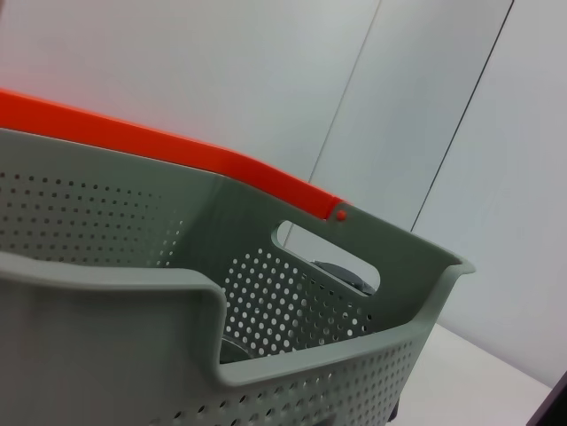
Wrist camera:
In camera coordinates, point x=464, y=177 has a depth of 91.3 cm.
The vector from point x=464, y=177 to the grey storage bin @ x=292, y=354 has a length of 77.1 cm.
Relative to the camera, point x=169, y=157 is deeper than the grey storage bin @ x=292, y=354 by 24.0 cm.
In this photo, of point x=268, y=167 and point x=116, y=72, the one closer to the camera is point x=116, y=72.
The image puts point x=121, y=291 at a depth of 13.2 cm.
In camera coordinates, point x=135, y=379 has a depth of 15.7 cm.
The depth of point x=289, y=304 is 46.5 cm.
